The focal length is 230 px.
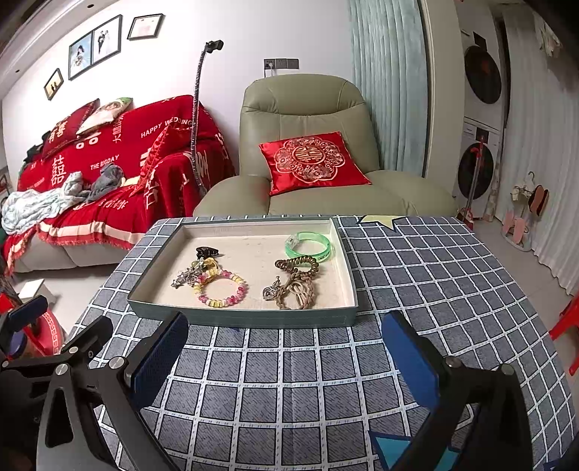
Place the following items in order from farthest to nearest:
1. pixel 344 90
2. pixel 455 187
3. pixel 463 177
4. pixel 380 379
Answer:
pixel 455 187 → pixel 463 177 → pixel 344 90 → pixel 380 379

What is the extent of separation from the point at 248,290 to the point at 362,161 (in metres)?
1.095

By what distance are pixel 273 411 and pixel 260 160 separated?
1117mm

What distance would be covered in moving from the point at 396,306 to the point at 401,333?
0.210 meters

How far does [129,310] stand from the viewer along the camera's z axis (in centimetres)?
26.3

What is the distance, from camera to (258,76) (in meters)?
1.391

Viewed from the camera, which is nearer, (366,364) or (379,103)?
(366,364)

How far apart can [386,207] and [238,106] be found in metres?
1.338

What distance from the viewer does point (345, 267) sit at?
11.81 inches

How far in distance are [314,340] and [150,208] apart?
2.832 ft

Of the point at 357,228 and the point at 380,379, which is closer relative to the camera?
the point at 380,379

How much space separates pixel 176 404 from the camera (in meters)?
0.160

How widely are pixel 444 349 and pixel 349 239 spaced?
0.252m

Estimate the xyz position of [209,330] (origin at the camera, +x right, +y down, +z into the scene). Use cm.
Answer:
(-9.5, 11.2, 24.5)

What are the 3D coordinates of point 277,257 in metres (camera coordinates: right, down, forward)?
(-0.019, 0.035, 0.359)

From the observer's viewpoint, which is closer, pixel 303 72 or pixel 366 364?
pixel 366 364

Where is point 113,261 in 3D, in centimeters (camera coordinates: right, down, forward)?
(-96.9, 13.2, 98.9)

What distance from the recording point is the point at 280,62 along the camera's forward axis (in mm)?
1352

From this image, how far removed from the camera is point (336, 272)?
32.9 cm

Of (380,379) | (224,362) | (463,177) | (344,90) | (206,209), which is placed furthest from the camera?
(463,177)

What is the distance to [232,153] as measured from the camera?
162.9 centimetres

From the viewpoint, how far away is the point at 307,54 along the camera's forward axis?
1329mm

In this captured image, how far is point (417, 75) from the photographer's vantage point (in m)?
0.794
